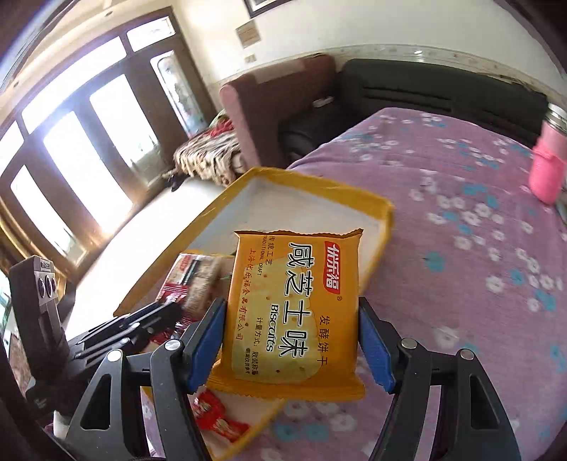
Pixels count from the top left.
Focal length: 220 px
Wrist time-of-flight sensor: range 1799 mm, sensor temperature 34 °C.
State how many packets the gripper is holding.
The gripper is holding one packet.
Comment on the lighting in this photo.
The room is lit by daylight, and the windows on the left are overexposed to nearly white.
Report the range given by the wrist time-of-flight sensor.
The wrist time-of-flight sensor gives a range of 1799 mm.
Which is further off, the purple flowered cloth at <461, 220> or pixel <282, 251>?
the purple flowered cloth at <461, 220>
What depth would a depth sensor at the camera report for the orange biscuit packet at <294, 301> (centimeters)? Roughly is fine.
10 centimetres
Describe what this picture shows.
A black gripper holds an orange packet with Chinese characters above an open tray or box of packaged items, on a table covered with a purple flowered cloth, with a dark sofa and bright windows behind.
